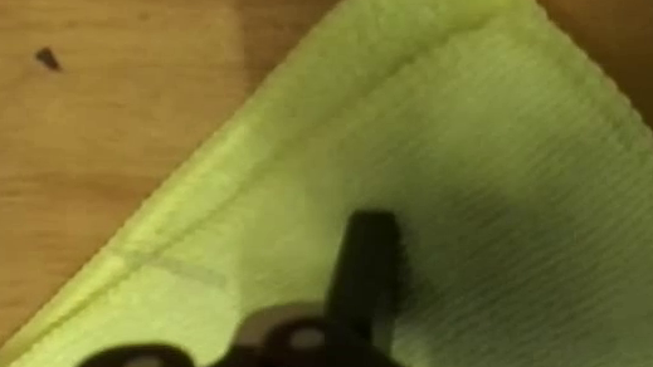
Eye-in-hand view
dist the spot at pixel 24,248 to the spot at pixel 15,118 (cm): 3.0
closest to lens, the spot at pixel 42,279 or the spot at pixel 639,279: spot at pixel 639,279
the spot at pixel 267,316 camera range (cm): 16.6
